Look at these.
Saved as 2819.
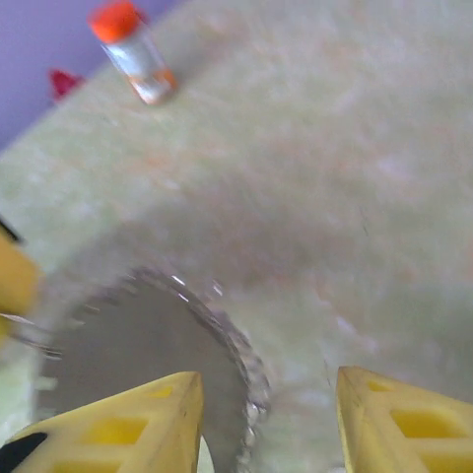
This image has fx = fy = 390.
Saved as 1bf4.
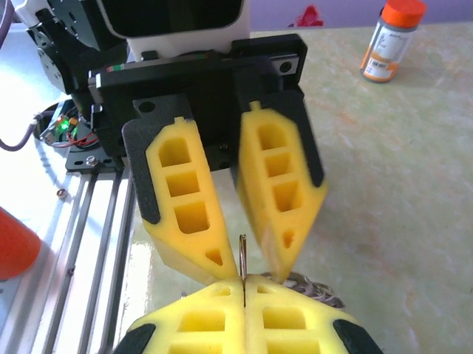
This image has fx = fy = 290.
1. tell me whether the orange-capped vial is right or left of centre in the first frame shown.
Left.
